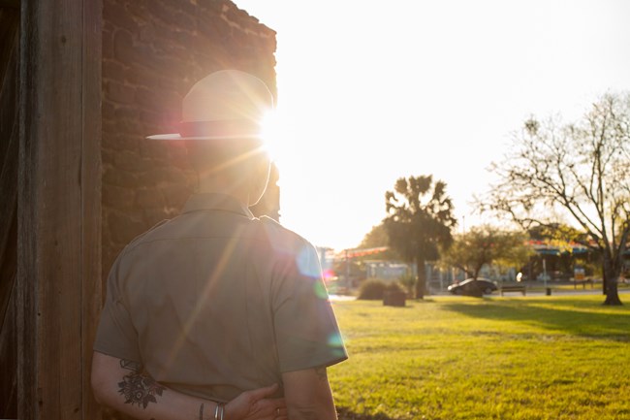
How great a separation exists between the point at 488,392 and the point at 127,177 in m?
6.24

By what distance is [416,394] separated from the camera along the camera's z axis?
331 inches

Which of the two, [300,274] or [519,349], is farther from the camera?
[519,349]

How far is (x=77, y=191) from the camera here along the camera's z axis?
344cm

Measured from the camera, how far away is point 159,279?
1832 mm

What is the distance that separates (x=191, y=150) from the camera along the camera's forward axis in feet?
6.07

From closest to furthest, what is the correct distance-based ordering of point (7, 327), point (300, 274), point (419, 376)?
point (300, 274) → point (7, 327) → point (419, 376)

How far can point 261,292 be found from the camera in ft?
5.77

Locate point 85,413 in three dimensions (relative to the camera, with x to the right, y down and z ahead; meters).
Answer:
(-1.27, 1.13, 3.37)

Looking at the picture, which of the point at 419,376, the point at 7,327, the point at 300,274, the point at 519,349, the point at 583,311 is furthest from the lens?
the point at 583,311

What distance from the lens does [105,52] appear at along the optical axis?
4.35 m

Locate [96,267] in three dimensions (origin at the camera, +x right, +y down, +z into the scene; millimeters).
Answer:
(-1296, 339, 3613)

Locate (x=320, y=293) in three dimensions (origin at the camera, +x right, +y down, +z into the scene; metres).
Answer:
(0.02, 0.23, 1.72)

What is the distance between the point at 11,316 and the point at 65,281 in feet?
2.24

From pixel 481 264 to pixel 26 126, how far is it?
51.5 m

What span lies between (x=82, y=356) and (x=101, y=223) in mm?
844

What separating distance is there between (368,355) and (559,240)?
79.3ft

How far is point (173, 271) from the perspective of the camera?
1824 mm

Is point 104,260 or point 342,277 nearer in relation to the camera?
point 104,260

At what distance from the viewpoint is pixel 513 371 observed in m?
10.2

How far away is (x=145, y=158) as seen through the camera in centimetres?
471

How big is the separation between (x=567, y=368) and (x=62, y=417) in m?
9.24

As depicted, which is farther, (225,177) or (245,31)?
(245,31)
